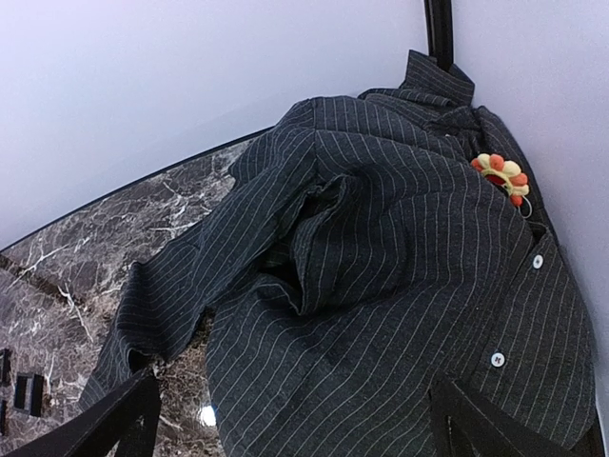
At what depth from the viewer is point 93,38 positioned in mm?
329

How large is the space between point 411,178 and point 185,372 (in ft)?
0.988

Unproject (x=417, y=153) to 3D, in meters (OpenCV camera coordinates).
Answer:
(0.106, -0.066, 0.266)

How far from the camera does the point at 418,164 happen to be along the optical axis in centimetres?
26.6

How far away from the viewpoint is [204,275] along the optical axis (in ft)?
1.151

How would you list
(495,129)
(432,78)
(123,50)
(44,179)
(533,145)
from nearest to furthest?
(533,145) → (495,129) → (123,50) → (432,78) → (44,179)

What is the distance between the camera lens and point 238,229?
333mm

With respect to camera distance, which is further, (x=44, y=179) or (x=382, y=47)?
(x=44, y=179)

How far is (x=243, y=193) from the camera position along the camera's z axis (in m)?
0.337

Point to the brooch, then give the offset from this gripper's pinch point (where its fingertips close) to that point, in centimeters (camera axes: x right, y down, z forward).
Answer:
(501, 174), offset (19.4, -10.3, 16.9)

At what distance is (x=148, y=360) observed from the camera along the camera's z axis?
1.102 feet

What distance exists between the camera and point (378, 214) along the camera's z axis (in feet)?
0.929

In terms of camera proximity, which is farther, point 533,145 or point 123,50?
point 123,50

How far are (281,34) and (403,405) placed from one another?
42.9cm

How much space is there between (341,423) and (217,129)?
44.1 centimetres

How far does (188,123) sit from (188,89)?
0.207ft

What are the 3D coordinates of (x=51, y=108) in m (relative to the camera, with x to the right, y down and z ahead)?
(-0.392, -0.194, 0.396)

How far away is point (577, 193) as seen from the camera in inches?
7.47
